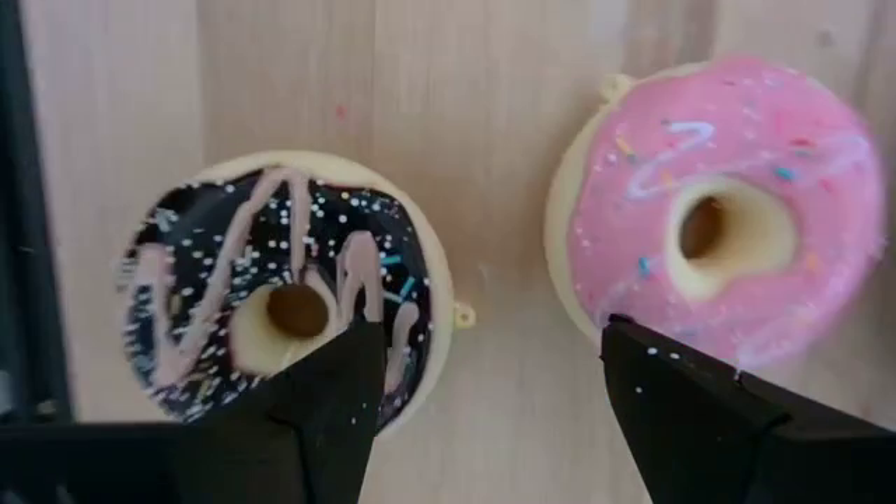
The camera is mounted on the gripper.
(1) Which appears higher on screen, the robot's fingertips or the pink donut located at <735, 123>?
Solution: the pink donut located at <735, 123>
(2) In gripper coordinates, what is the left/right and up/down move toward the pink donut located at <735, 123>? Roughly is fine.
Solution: right 2 in / up 2 in
